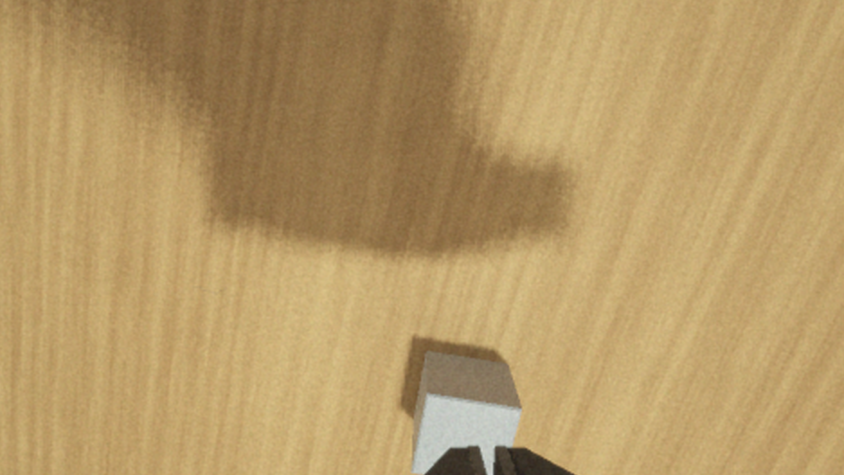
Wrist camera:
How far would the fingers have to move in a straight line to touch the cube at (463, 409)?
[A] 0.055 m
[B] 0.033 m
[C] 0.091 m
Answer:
A
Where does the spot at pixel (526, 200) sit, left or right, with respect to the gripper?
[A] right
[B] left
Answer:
A
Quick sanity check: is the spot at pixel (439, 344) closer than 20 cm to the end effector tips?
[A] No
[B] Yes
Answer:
B
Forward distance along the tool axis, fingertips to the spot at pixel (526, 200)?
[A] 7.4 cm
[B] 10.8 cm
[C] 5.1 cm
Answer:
A
